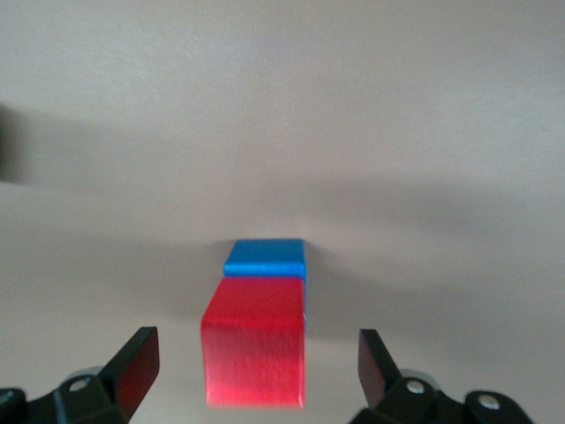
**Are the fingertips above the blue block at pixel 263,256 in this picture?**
no

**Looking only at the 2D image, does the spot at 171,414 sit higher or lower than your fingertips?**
lower

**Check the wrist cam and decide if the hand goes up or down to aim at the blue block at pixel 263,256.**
up

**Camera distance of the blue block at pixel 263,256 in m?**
0.218 meters

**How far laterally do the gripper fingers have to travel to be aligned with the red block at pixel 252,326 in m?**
left by 0.004 meters

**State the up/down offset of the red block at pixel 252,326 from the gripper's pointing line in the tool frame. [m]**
up by 0.010 meters

